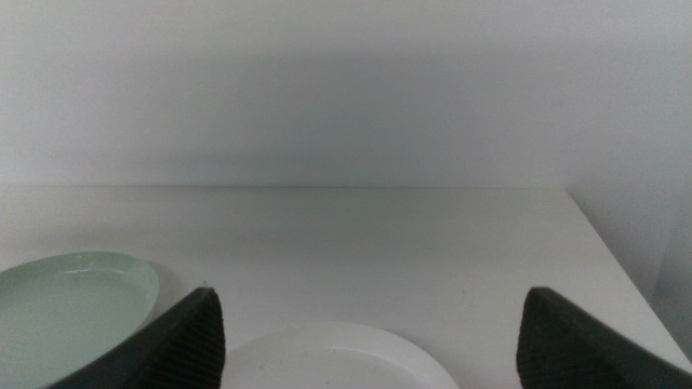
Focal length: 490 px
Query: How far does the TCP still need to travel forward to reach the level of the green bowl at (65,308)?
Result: 0.268 m.
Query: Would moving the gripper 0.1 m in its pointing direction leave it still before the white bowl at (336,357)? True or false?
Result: True.
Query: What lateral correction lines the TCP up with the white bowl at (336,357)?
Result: 0.012 m left.
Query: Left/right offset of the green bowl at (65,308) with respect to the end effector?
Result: 0.253 m left.
